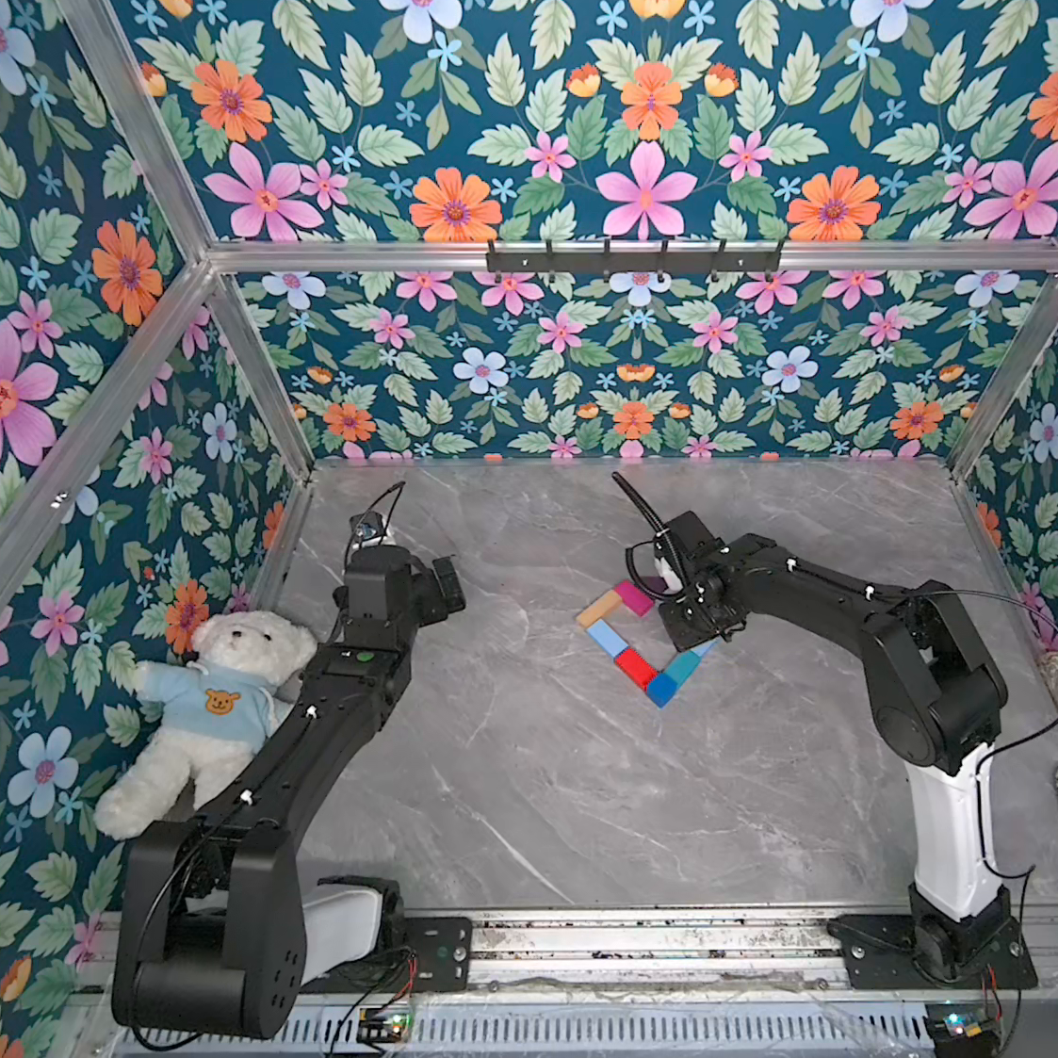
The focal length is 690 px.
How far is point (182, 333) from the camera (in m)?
0.934
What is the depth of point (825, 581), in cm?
64.2
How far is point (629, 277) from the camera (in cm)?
99.1
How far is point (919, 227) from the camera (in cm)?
93.6
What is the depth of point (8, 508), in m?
0.658
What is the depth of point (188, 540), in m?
0.963
